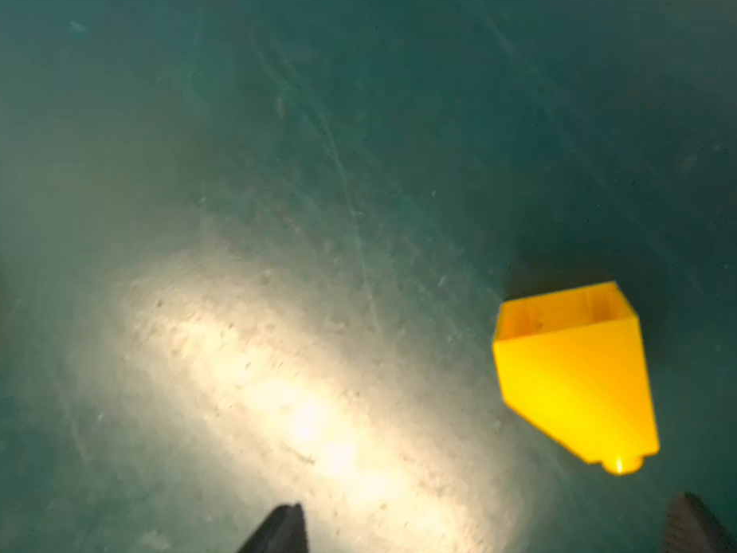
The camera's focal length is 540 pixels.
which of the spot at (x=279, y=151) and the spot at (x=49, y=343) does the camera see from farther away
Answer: The spot at (x=49, y=343)
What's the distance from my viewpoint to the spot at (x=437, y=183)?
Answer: 14.4 cm
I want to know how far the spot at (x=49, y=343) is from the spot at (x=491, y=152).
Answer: 15.1 cm
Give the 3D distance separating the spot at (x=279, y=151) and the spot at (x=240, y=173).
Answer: 1.3 cm
